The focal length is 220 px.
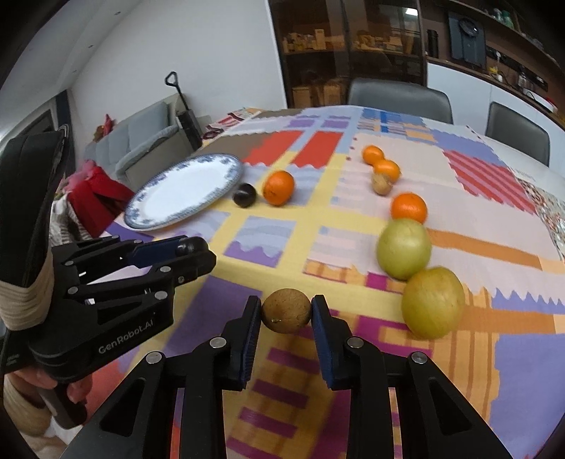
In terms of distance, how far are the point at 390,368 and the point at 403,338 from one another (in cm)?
8.5

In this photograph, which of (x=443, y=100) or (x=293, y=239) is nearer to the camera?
(x=293, y=239)

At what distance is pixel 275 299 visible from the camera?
0.373 feet

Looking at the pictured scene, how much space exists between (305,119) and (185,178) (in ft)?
1.185

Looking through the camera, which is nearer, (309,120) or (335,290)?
(335,290)

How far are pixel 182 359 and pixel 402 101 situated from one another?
0.805 m

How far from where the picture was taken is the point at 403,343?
0.425 feet

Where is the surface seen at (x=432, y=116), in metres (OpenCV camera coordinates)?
(0.479, -0.416, 0.504)

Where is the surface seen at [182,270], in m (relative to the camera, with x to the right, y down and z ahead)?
(-0.068, 0.018, 0.131)

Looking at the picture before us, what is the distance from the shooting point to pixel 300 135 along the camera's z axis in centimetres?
42.3

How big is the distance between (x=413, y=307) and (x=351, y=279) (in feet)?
0.208

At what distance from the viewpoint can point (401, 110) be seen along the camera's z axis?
540 millimetres

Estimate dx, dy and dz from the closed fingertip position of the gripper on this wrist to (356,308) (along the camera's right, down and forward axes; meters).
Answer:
(0.053, 0.014, 0.027)

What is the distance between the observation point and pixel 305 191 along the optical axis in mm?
270

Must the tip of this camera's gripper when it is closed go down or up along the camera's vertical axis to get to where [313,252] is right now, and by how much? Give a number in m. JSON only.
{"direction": "up", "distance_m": 0.028}

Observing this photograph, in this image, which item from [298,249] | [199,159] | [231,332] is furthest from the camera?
[199,159]

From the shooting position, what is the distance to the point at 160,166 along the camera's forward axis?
5.471 feet

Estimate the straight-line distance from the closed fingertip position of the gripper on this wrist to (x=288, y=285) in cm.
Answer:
5.1

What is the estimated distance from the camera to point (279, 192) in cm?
23.5

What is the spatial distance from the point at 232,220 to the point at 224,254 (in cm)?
5.3

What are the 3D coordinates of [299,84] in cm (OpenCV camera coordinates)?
(9.1, -103.7, 114.0)

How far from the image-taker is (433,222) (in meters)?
0.203

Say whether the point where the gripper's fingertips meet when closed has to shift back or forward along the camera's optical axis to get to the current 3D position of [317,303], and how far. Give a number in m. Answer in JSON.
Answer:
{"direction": "back", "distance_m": 0.019}

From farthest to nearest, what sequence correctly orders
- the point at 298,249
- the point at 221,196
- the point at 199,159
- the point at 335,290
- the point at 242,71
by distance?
1. the point at 242,71
2. the point at 199,159
3. the point at 221,196
4. the point at 298,249
5. the point at 335,290

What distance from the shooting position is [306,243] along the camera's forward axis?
0.209 metres

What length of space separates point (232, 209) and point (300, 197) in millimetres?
86

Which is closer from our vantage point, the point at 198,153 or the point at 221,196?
the point at 221,196
